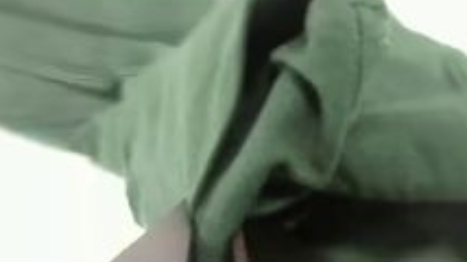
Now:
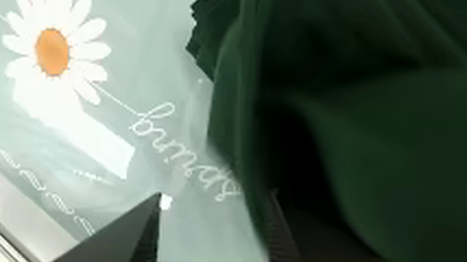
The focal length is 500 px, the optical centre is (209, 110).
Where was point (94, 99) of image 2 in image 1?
out of view
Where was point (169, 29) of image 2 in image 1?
out of view
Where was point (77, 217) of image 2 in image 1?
out of view
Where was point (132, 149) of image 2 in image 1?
out of view
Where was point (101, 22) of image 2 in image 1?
out of view
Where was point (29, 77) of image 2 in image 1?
out of view
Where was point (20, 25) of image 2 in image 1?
out of view
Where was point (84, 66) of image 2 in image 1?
out of view
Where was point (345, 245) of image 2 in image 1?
on the gripper
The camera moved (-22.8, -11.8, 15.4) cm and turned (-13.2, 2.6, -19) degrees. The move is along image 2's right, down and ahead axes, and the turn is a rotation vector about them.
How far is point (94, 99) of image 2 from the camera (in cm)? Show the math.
In image 1: out of view, so can't triangulate
Depth by eye ≈ 41.2 cm
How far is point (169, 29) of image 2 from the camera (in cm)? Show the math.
In image 1: out of view, so can't triangulate
Depth by eye ≈ 36.5 cm
